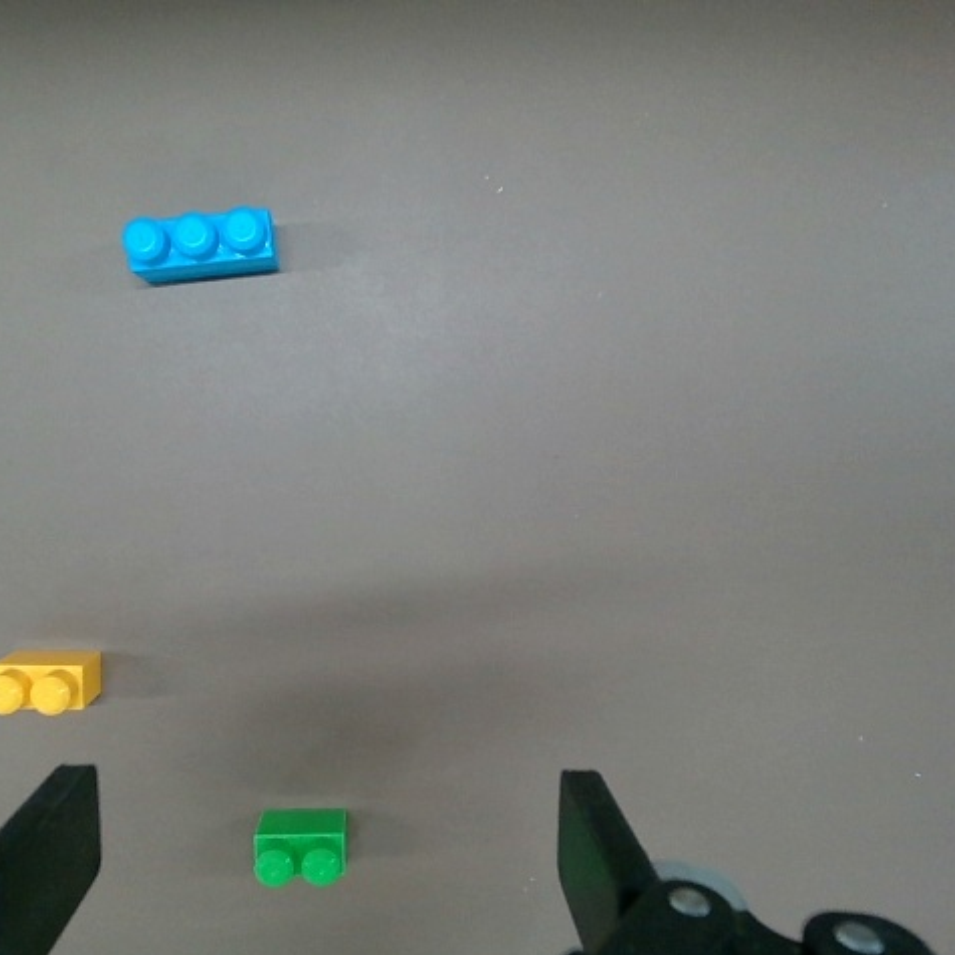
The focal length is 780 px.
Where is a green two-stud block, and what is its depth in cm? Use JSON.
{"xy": [304, 847], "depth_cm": 53.1}
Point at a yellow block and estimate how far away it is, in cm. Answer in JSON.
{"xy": [45, 686], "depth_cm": 51.0}
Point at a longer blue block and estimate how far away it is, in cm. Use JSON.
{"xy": [202, 244], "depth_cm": 49.2}
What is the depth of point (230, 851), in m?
0.574
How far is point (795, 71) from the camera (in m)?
0.543
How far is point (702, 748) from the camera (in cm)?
57.8
